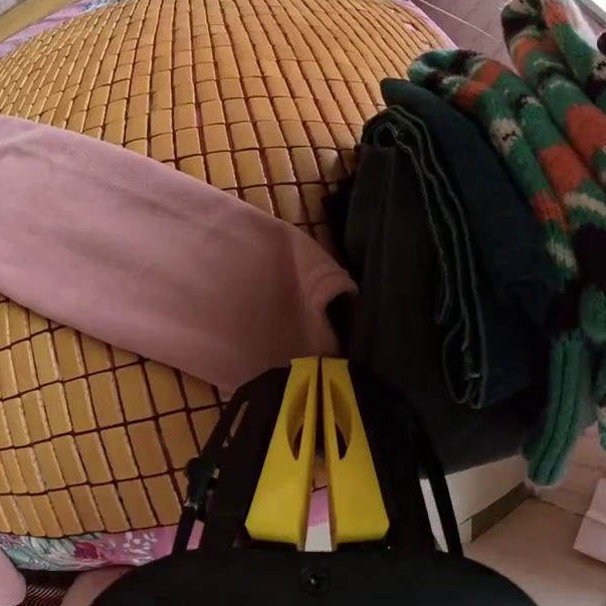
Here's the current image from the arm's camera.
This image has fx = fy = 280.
Looking at this photo, what's the depth of the spot at column 256, row 437, in cm? -> 7.4cm
For this image, determine the depth of the spot at column 282, row 178. In cm, please. -> 21.4cm
Range to the spot at column 268, row 573, in cm? -> 3.6cm
Need the farther of the spot at column 503, row 379 and the spot at column 161, row 227 from the camera. -> The spot at column 161, row 227
What is the depth value of the spot at column 557, row 300, in cm? -> 7.8cm
How far is the spot at column 208, row 155 from me, looking through this camera, in cm? -> 20.9cm
